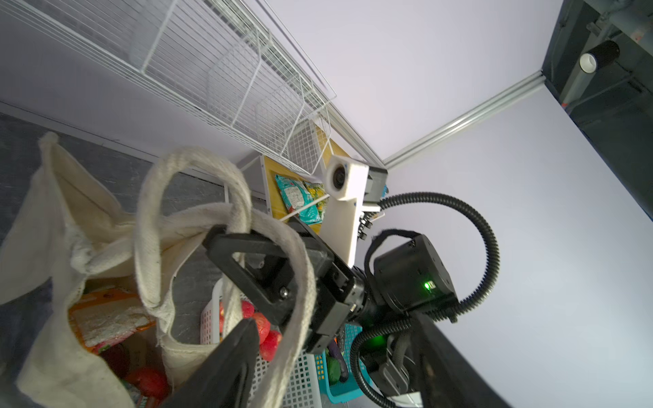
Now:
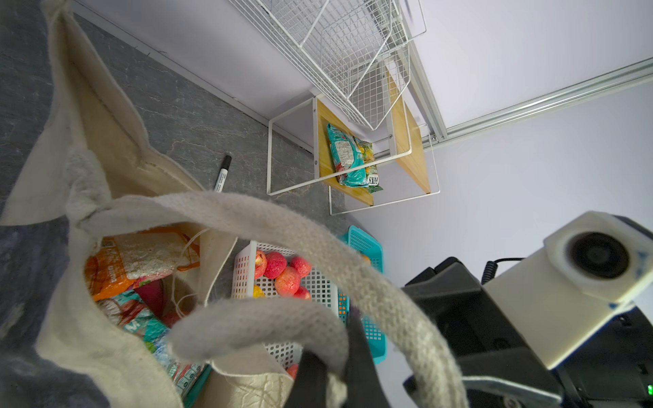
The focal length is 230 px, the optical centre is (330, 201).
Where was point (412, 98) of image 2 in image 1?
[346, 142]
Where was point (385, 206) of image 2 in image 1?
hidden
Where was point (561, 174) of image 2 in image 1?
[475, 181]
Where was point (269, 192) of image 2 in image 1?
hidden
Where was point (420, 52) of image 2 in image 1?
[340, 108]
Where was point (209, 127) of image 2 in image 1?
[165, 196]
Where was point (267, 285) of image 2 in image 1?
hidden
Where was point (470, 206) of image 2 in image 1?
[416, 221]
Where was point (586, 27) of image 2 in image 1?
[453, 76]
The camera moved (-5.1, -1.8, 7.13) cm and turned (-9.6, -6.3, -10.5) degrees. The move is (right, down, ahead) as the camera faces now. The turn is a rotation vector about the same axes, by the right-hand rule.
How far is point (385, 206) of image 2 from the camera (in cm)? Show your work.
Match in image 1: hidden, so can't triangulate
Estimated depth ≈ 89.9 cm
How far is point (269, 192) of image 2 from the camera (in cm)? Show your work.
Match in image 1: hidden, so can't triangulate
Estimated depth ≈ 58.6 cm
